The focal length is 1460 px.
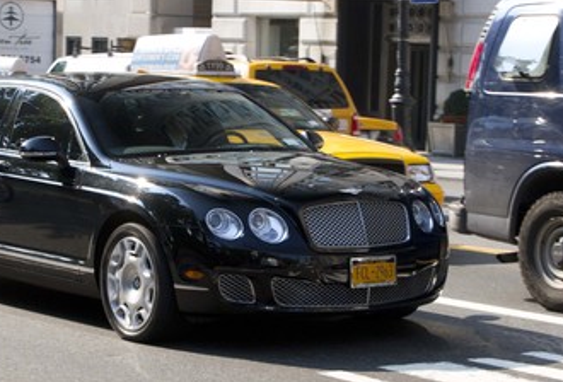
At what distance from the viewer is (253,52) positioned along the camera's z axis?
34.4 metres

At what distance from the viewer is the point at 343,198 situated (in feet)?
28.3

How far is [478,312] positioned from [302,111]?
14.0ft

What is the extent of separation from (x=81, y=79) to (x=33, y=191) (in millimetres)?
1051

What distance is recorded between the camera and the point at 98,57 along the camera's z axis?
72.1 ft

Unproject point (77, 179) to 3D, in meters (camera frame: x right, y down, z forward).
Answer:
(-1.30, -0.07, 9.27)

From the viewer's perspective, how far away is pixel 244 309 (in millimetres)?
8353

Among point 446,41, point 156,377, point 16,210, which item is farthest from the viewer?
point 446,41

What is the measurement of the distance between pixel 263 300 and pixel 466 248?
660 centimetres

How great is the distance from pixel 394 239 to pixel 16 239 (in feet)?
8.74

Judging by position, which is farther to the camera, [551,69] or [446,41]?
[446,41]

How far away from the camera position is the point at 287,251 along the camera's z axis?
833 centimetres

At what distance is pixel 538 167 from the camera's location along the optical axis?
1052 cm

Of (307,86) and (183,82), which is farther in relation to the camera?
(307,86)

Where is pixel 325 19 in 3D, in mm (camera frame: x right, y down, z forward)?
(974, -3846, 32748)

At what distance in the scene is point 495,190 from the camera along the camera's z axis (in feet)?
35.9

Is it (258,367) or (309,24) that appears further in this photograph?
(309,24)

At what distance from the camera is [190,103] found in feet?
32.6

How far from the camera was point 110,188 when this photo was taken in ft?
29.4

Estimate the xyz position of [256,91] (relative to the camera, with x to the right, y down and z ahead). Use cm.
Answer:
(-24, -99, 1439)

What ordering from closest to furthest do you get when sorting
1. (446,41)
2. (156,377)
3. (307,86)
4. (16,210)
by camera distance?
(156,377) → (16,210) → (307,86) → (446,41)

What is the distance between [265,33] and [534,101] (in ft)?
79.7

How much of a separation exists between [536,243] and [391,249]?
226cm
